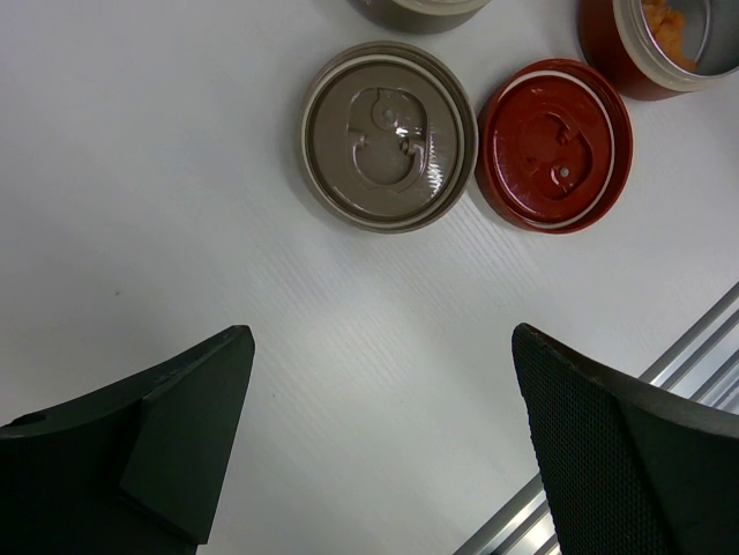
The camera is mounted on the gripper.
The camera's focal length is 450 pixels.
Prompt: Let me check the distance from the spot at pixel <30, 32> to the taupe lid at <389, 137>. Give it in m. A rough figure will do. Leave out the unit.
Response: 0.21

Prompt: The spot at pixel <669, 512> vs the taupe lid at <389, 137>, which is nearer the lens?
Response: spot at pixel <669, 512>

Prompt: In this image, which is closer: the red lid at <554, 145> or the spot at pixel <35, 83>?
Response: spot at pixel <35, 83>

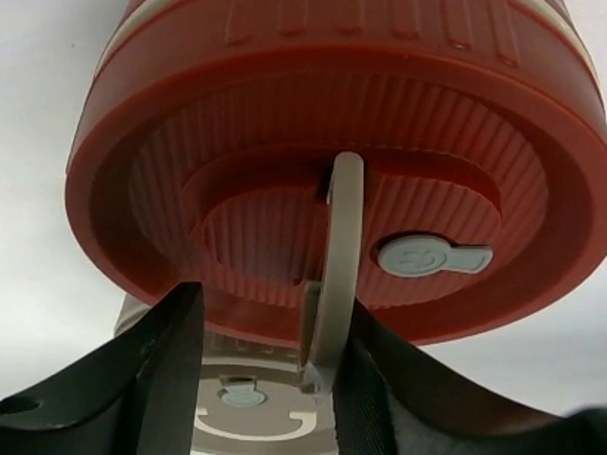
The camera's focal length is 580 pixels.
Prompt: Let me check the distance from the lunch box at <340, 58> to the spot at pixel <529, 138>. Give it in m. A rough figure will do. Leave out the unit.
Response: 0.04

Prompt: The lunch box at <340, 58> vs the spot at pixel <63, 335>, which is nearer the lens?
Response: lunch box at <340, 58>

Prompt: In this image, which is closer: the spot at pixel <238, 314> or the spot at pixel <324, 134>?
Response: spot at pixel <324, 134>

